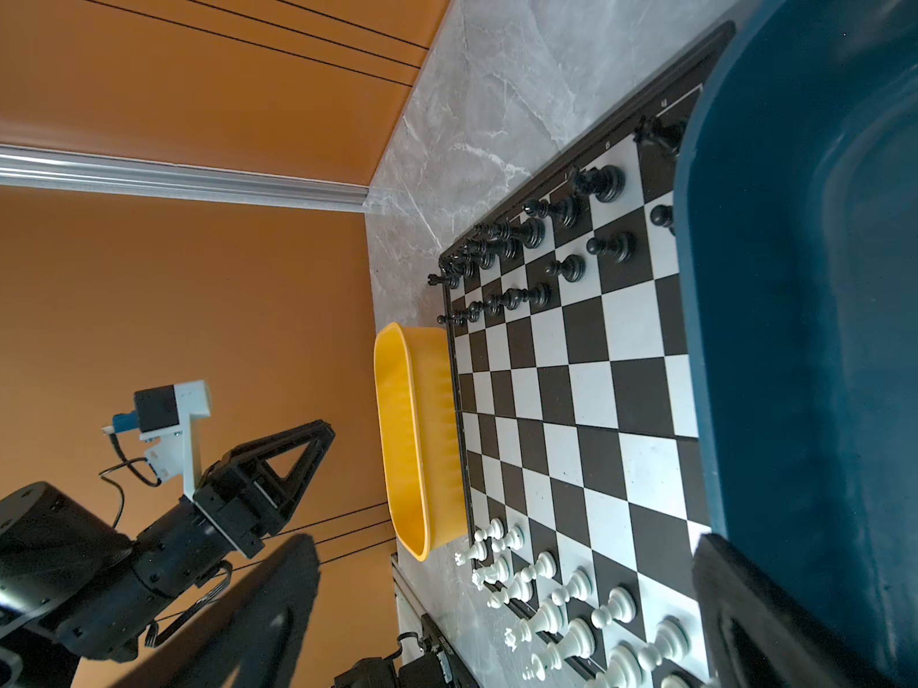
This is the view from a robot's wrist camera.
the white pawn at pixel 621,610 left/right from fingers = 6.6 centimeters right
the blue tray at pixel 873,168 left-right relation to gripper = right
forward gap from fingertips along the gripper's pointing direction to the white pawn at pixel 621,610 = 6.3 centimeters
end effector to the blue tray axial = 7.6 centimeters
